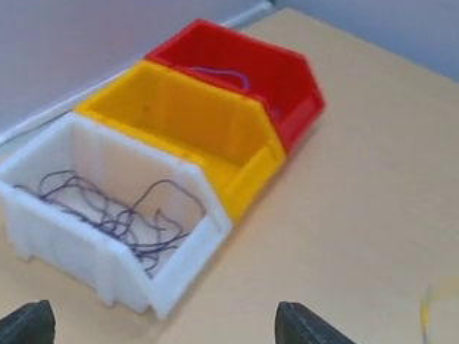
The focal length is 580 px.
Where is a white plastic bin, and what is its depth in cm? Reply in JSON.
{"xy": [124, 166], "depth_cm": 52.9}
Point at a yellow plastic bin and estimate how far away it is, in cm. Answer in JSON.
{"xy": [218, 130], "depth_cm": 60.3}
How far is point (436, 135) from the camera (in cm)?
69.6
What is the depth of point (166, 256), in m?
0.521
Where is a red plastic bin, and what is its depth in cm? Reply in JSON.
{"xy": [225, 58], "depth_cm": 67.9}
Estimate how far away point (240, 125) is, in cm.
58.4
